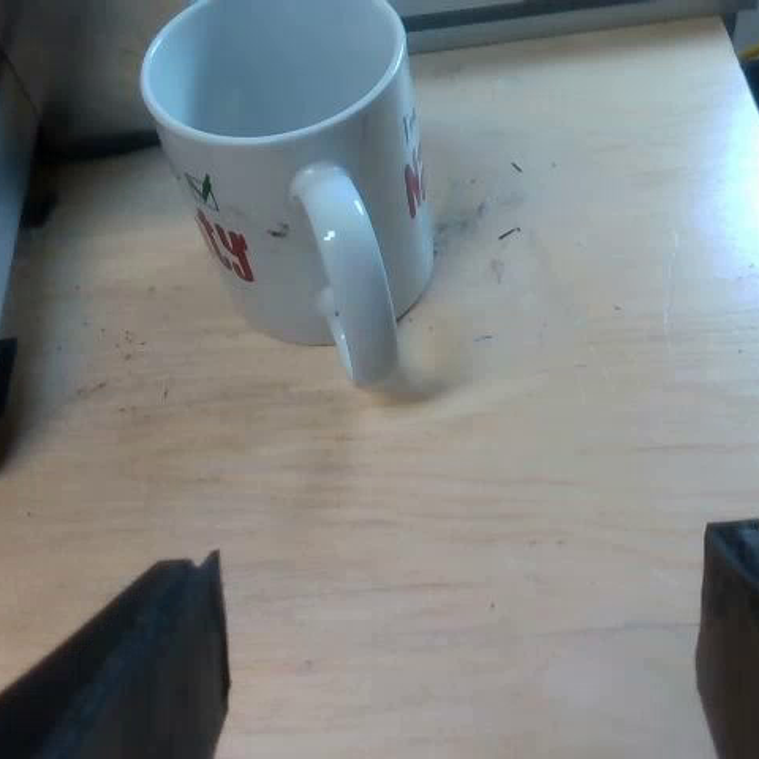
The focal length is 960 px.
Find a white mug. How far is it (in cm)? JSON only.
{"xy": [288, 174], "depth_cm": 28.6}
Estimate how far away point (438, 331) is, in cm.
35.3
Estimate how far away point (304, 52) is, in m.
0.343
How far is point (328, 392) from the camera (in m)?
0.342
